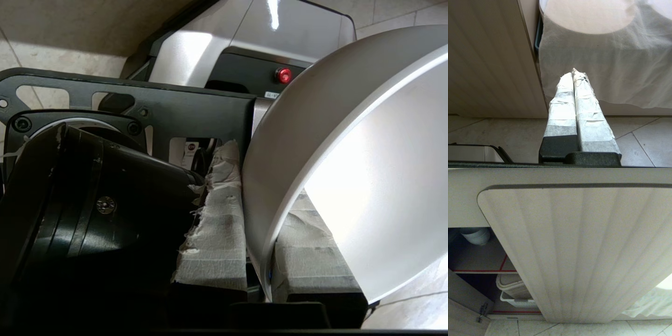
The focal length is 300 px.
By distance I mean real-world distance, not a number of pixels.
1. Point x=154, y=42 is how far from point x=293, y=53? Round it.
About 0.24 m apart.
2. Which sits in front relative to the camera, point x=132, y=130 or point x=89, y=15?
Looks like point x=132, y=130.
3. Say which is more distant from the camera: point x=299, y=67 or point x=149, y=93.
That would be point x=299, y=67.
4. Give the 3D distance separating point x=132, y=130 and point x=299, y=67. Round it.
Looks like 0.41 m.
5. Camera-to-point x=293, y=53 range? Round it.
Point x=293, y=53 sits about 0.54 m away.
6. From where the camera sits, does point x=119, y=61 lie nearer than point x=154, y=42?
no
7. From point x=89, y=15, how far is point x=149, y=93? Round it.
That's roughly 0.46 m.
